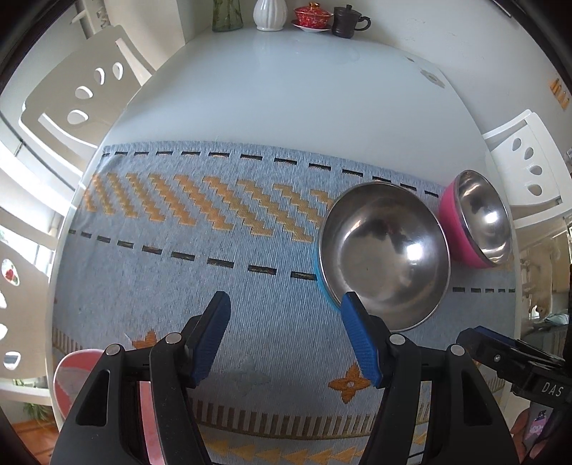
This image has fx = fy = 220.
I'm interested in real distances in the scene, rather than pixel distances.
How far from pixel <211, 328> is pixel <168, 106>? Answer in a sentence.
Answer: Going straight from pixel <168, 106> to pixel <211, 328> covers 35.0 cm.
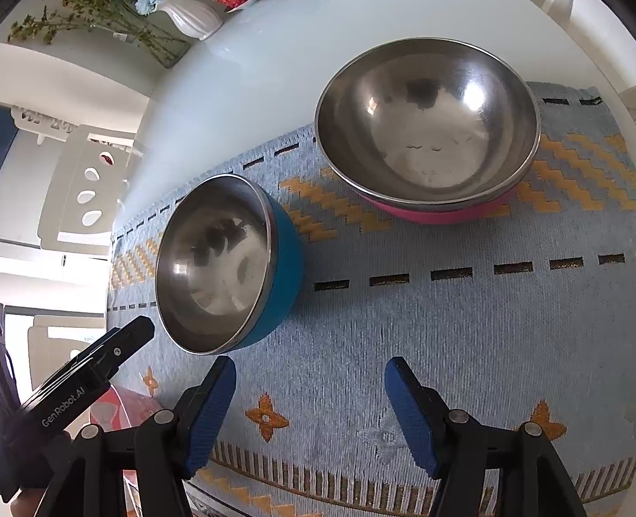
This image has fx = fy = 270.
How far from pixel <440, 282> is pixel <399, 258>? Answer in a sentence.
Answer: Going straight from pixel <399, 258> to pixel <440, 282> covers 3.1 cm.
